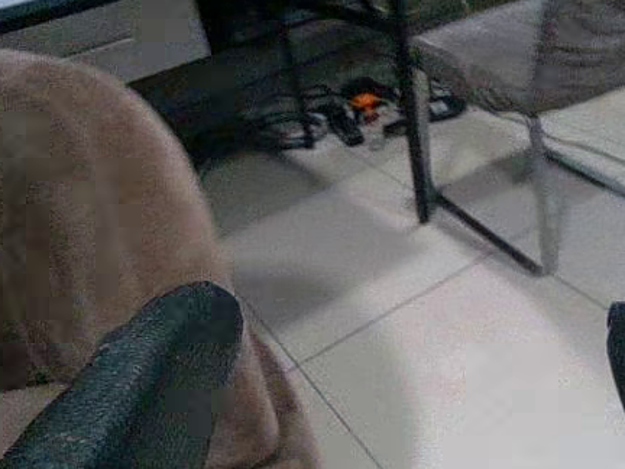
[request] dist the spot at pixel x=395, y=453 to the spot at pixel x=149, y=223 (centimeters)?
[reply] approximately 63.5 cm
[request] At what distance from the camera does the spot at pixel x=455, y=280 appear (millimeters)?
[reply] approximately 1251 mm
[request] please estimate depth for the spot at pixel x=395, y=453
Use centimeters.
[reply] approximately 95.0 cm
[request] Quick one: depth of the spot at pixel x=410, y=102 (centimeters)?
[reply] approximately 126.9 cm
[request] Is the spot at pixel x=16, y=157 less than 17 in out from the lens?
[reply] no
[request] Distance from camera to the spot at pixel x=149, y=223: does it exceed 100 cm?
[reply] no
